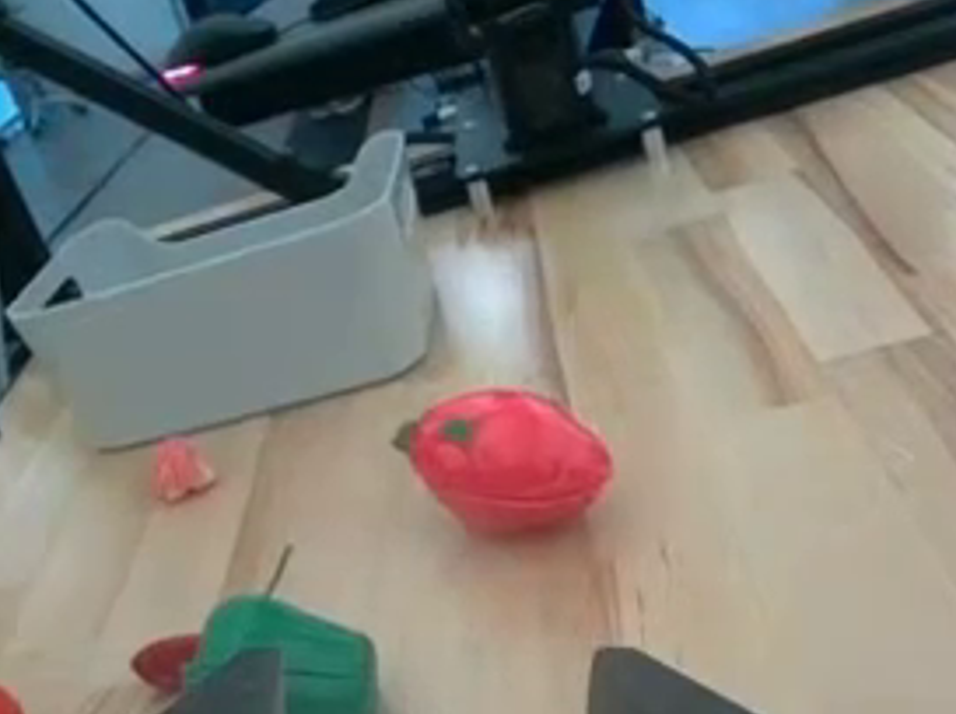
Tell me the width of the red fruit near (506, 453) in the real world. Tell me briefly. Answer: The true width of the red fruit near (506, 453) is 6 cm.
